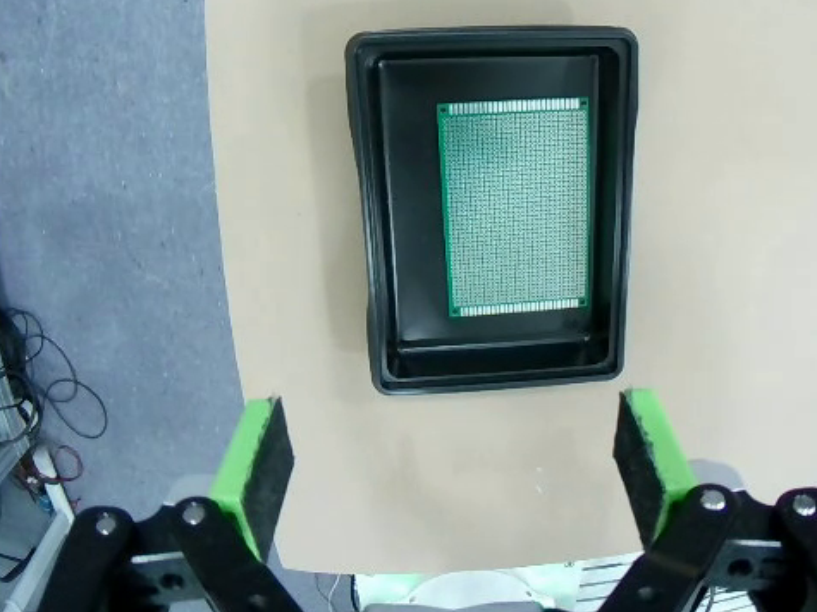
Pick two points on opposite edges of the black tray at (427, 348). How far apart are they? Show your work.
Real size ≈ 13.1 cm
Opposite edges: (363, 212), (630, 203)
Size in pixels = √((630 − 363)² + (212 − 203)²) = 267 px
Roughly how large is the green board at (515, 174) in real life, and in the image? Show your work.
Real size ≈ 11.8 cm
Opposite edges: (512, 100), (521, 311)
Size in pixels = √((521 − 512)² + (311 − 100)²) = 211 px
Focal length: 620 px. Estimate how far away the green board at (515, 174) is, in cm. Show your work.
Distance = focal length × real size ÷ size in pixels = 620 × 11.8 ÷ 211 = 34.7 cm
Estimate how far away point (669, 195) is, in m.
0.337
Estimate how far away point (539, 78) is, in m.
0.309
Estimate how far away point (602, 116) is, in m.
0.308
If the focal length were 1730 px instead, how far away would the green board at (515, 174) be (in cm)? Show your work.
Distance = focal length × real size ÷ size in pixels = 1730 × 11.8 ÷ 211 = 96.7 cm
